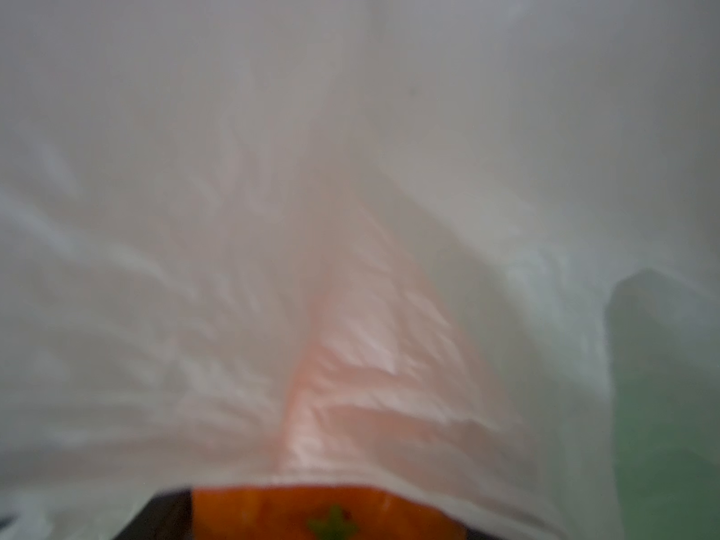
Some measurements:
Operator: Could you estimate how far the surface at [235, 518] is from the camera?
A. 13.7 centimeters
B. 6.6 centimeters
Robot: B
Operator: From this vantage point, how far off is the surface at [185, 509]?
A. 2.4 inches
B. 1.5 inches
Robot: A
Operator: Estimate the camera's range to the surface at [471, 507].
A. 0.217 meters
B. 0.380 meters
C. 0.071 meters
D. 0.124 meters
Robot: C
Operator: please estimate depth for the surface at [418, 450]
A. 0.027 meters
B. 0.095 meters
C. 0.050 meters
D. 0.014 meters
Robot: B
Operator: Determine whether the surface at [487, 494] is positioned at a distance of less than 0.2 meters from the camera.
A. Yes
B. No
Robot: A
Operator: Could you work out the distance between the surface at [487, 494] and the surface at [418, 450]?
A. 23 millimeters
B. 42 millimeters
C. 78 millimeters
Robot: B
